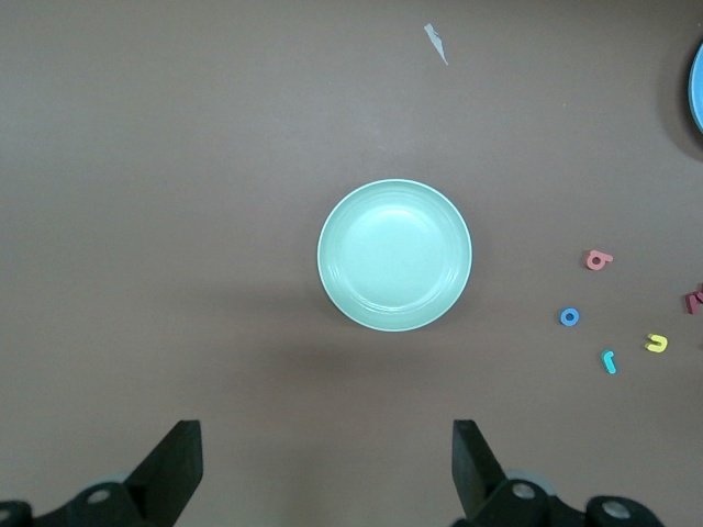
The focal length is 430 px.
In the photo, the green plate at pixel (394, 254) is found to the right of the gripper.
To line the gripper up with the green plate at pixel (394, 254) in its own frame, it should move 6.2 centimetres to the right and 4.6 centimetres up.
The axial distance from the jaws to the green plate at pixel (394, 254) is 40.6 centimetres.
